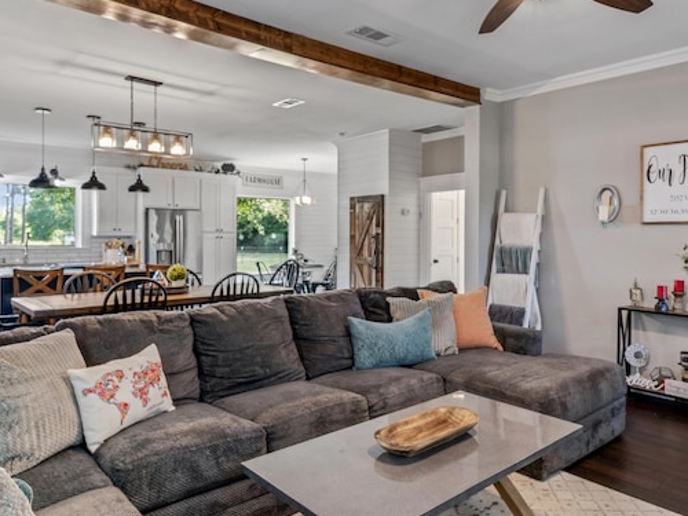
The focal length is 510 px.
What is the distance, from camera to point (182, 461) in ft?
7.09

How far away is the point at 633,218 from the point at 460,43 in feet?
6.94

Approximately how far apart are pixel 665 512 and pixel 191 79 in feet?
15.6

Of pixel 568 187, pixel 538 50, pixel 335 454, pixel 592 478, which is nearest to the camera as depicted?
pixel 335 454

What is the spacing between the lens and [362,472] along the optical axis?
184cm

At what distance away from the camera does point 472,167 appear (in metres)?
5.20

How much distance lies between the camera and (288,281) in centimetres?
929

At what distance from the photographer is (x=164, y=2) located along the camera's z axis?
311cm

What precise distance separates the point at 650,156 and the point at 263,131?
475 cm

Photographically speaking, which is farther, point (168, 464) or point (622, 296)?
point (622, 296)

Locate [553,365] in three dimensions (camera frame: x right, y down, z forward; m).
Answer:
(1.36, 0.69, 3.28)

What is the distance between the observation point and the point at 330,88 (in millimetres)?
5037

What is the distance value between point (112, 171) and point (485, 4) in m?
6.95

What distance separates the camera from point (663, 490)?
2.64 meters

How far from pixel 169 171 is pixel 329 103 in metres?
4.13

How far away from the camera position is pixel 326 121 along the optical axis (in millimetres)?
6434

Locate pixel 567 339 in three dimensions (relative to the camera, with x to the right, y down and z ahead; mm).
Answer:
(2120, 768, 4785)

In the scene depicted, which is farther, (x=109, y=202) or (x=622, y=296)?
(x=109, y=202)

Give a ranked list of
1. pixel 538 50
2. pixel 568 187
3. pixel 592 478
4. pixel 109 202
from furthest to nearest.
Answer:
pixel 109 202
pixel 568 187
pixel 538 50
pixel 592 478

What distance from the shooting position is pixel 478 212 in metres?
5.17

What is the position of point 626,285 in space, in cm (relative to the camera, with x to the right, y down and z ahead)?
(246, 24, 436)

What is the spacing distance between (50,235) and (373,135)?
5.29 m

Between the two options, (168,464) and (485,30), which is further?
(485,30)
